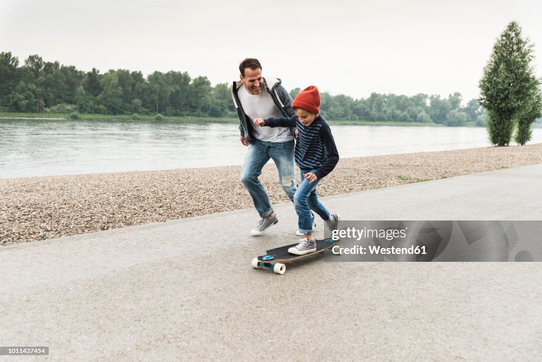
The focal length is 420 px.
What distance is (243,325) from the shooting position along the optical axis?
268cm

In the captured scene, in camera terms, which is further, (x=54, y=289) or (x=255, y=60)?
(x=255, y=60)

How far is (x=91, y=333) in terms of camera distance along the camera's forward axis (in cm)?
258

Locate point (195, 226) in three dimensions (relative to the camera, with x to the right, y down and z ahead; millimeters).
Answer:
(-941, 564, 5219)

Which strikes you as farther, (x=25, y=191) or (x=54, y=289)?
(x=25, y=191)

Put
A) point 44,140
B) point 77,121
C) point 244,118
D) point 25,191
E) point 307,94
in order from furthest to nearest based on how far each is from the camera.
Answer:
point 77,121, point 44,140, point 25,191, point 244,118, point 307,94

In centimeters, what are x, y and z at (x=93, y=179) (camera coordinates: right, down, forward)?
(-419, -4, 996)

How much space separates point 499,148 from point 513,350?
919 inches

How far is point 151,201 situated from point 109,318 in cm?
416

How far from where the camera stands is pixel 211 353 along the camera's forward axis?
2354 mm

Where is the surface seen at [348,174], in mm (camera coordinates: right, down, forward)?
(1923, -172, 10516)

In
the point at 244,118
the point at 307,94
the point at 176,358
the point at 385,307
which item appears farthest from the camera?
the point at 244,118

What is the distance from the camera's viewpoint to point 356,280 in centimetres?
350

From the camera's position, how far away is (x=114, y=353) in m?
2.35

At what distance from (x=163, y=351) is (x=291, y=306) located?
0.96 metres

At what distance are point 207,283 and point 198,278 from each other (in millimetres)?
147

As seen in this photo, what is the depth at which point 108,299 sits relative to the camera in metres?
3.06

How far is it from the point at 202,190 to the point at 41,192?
2.91m

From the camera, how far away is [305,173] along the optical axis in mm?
4035

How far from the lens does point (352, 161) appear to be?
48.0ft

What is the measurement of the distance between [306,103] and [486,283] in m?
2.11

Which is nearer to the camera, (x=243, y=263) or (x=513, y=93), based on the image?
(x=243, y=263)

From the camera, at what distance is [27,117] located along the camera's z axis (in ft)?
222
